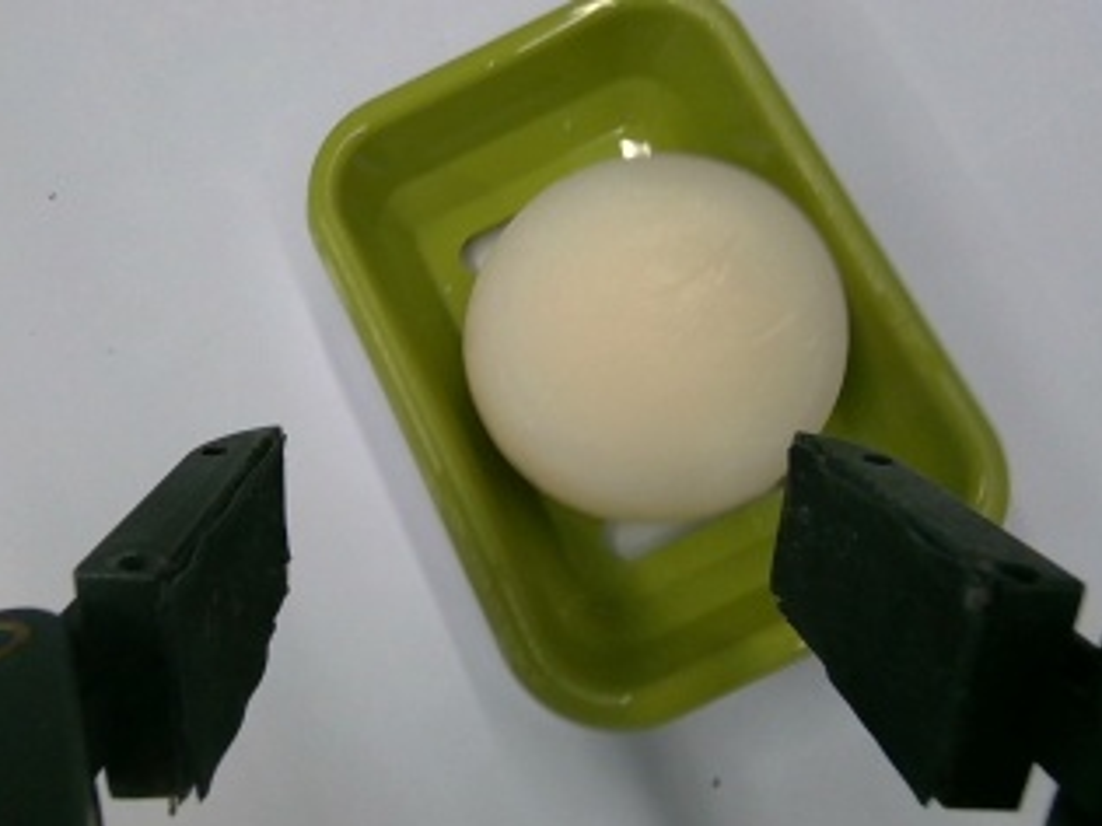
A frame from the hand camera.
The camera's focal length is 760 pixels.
Question: I'm trying to figure out if the round cream soap bar or the green soap dish is closer to the camera. Which? Use a full sentence.
Answer: In this photo, of the round cream soap bar and the green soap dish, the one closer to the camera is the round cream soap bar.

Question: Ignore everything else; how wide is the round cream soap bar? A rough figure will do. Use a full sentence.
Answer: Side to side, the width of the round cream soap bar is about 6 cm.

